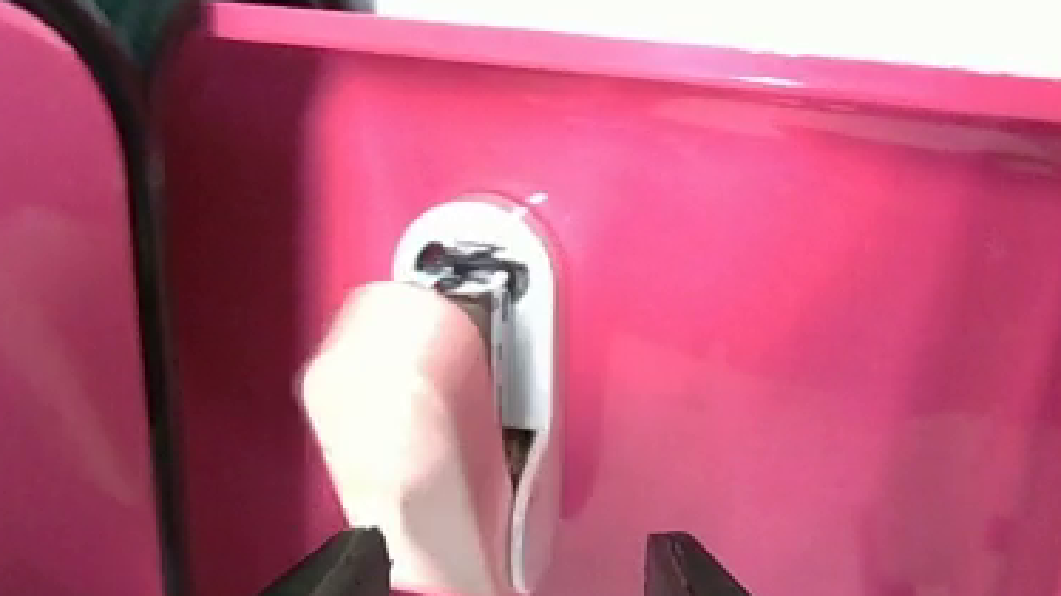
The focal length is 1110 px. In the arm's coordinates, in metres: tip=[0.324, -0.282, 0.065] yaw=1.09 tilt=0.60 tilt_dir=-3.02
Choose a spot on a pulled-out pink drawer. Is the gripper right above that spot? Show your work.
Pulled-out pink drawer: at (860, 276)
Going straight down, the gripper lands at: (637, 409)
Gap right in the image ≈ 0.036 m
Gap up in the image ≈ 0.027 m
Image right, in the arm's axes = (cos(yaw), sin(yaw)) = (cos(1.09), sin(1.09)) = (0.462, 0.887)
Image up, in the arm's axes = (-sin(yaw), cos(yaw)) = (-0.887, 0.462)
Move = gap right · image right + gap up · image up = 0.036 · (0.462, 0.887) + 0.027 · (-0.887, 0.462) = (-0.007, 0.044) m
New position = tip + move = (0.324, -0.282) + (-0.007, 0.044) = (0.317, -0.238) m
Length of the move = √((-0.007)² + 0.044²) = 0.045 m
Lined up (within 0.02 m)? 0.045 ≥ 0.02, so no
